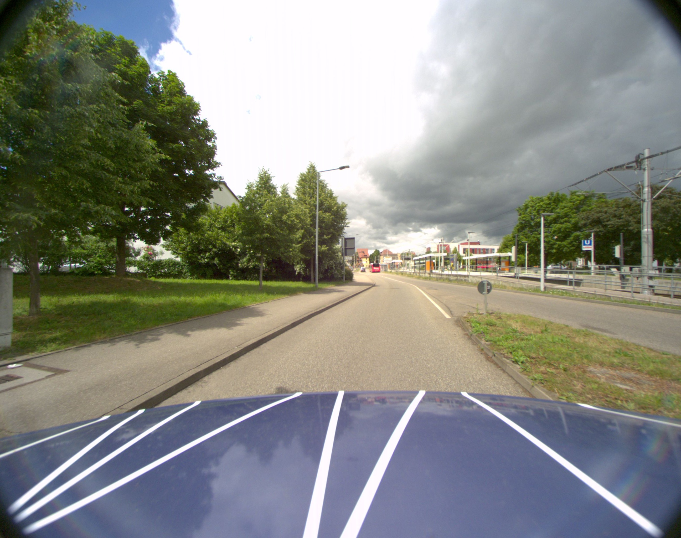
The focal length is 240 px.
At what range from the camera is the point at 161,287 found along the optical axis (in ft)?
39.9

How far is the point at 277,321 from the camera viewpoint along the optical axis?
725 cm

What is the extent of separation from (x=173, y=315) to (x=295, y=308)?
154 inches

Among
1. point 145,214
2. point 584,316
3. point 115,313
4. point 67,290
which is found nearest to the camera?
point 115,313

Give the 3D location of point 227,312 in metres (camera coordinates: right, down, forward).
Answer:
(-3.77, 1.34, 7.90)

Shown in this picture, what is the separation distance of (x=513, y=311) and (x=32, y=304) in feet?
44.1

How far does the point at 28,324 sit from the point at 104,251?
1664 cm

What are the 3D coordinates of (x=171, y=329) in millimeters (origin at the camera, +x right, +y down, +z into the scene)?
(-4232, 1431, 5957)

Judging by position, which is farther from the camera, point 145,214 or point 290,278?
point 290,278

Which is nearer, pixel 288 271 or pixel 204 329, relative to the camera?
pixel 204 329

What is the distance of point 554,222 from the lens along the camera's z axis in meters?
34.1

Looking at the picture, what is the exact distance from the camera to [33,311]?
211 inches

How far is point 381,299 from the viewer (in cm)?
1221

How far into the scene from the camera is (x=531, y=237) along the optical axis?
1466 inches

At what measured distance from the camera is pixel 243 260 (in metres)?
20.6

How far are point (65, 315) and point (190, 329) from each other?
3.04m

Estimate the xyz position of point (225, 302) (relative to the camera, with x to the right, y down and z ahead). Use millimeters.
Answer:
(-4470, 1194, 9196)

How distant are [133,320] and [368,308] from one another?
24.2 feet

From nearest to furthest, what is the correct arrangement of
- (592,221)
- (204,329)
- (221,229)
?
1. (204,329)
2. (221,229)
3. (592,221)

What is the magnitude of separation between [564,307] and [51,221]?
15.4 meters

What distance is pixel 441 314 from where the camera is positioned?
821cm

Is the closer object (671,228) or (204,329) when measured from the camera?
(204,329)

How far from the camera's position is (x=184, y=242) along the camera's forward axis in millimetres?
19796
